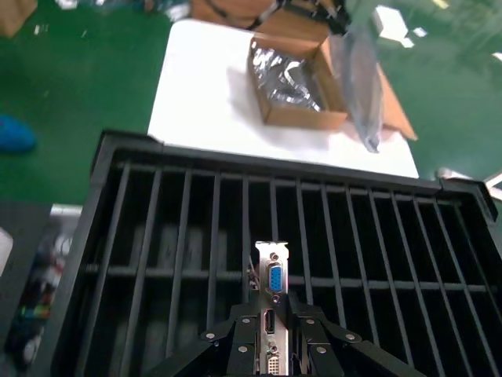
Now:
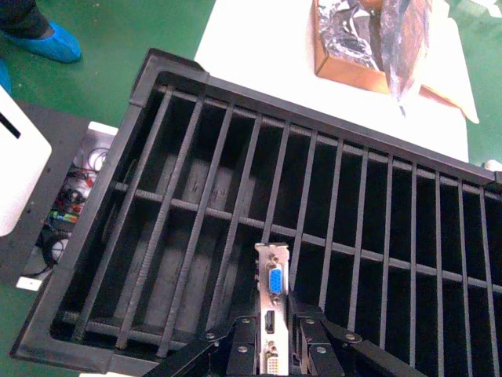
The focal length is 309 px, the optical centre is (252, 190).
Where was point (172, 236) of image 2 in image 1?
[152, 308]
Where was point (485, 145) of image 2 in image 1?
[430, 158]
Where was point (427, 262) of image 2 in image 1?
[403, 278]
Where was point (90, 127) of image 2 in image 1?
[52, 213]
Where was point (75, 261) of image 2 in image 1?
[51, 357]
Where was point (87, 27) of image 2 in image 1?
[38, 116]
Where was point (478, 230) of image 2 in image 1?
[441, 236]
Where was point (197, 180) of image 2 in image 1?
[169, 245]
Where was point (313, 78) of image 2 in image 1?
[261, 129]
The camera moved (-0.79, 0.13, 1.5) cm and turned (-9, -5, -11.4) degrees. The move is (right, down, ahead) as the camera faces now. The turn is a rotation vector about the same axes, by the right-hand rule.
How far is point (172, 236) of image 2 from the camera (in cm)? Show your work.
In image 1: (152, 308)
Lens distortion: small
Without the rotation = (152, 308) rotated by (9, 5, 11.4) degrees = (169, 235)
Shift in x = 169 - 172 = -3 px, too small to triangulate
Depth ≈ 45.2 cm
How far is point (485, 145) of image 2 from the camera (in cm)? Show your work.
In image 1: (430, 158)
Lens distortion: small
Without the rotation = (430, 158) rotated by (9, 5, 11.4) degrees = (480, 147)
Shift in x = 480 - 485 = -5 px, too small to triangulate
Depth ≈ 170.1 cm
